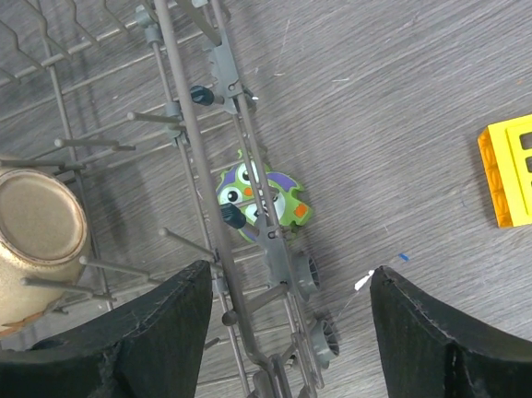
the beige bowl @ [0, 234] left-right offset (cm): left: 14.9
fingertips to the beige bowl @ [0, 234] along approach axis (cm): 4.5
